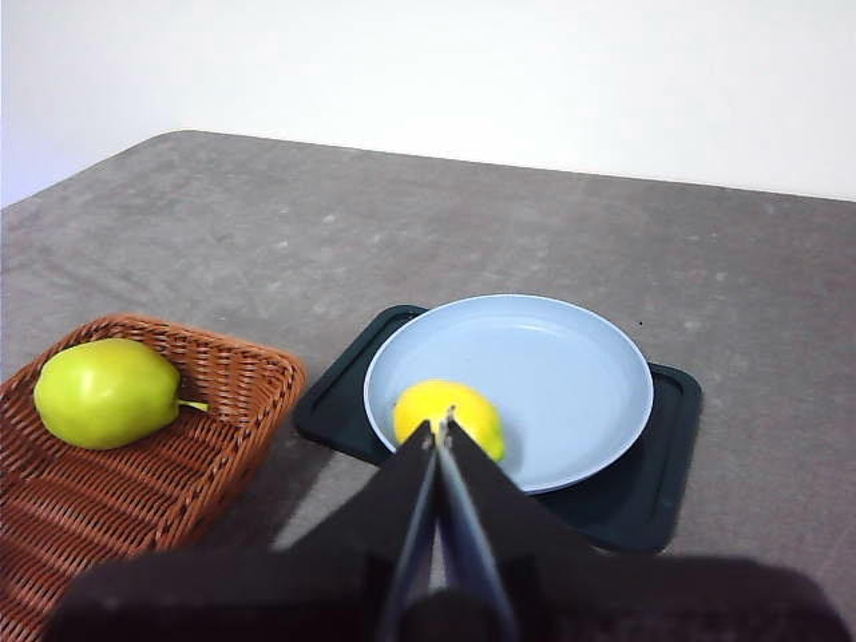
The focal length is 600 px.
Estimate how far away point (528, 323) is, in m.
0.491
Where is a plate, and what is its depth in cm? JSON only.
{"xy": [562, 368], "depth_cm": 45.5}
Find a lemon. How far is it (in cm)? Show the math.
Location: (468, 408)
Edge pixels: (393, 407), (500, 425)
Span in pixels = √((500 − 393)² + (425 − 407)²) = 109 px
True span ≈ 7.2 cm
Depth = focal length × true span / span in pixels = 600 × 7.2 / 109 = 39.6 cm
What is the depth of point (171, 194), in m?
0.802
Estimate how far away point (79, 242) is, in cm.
71.0
